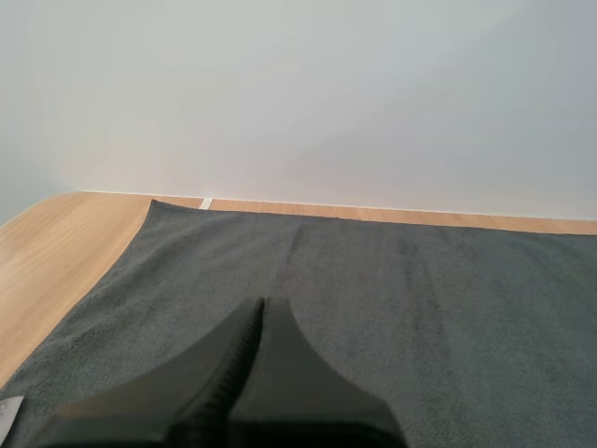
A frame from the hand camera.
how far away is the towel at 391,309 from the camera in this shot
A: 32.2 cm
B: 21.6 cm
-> A
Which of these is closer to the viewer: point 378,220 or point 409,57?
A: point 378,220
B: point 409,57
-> B
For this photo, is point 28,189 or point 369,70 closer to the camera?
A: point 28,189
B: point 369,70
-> B
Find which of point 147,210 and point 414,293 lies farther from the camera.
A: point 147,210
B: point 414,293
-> A
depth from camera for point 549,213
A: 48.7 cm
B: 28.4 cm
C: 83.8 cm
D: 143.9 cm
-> A
